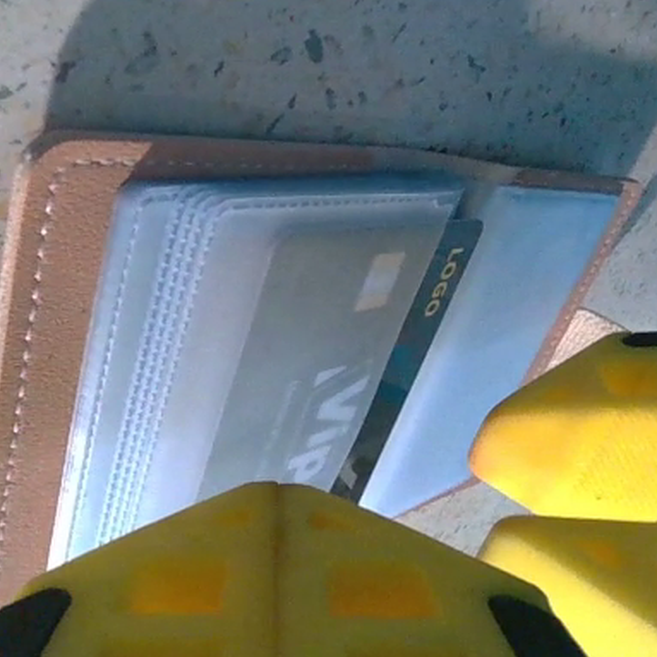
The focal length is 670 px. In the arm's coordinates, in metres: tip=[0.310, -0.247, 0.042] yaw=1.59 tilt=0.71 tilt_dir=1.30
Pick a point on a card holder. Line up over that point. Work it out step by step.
Card holder: pixel (28, 379)
Where the gripper would land: (203, 440)
Error right in the image ~ -0.021 m
Error up in the image ~ 0.020 m
Image right, in the arm's axes = (cos(yaw), sin(yaw)) = (cos(1.59), sin(1.59)) = (-0.019, 1.000)
Image up, in the arm's axes = (-sin(yaw), cos(yaw)) = (-1.000, -0.019)
Move = error right * image right + error up * image up = -0.021 * (-0.019, 1.000) + 0.020 * (-1.000, -0.019) = (-0.020, -0.021) m
Goal = tip + move = (0.310, -0.247) + (-0.020, -0.021) = (0.290, -0.268) m
Length of the move = sqrt((-0.020)**2 + (-0.021)**2) = 0.029 m
Already lined up (within 0.02 m)? 0.029 >= 0.02, so no
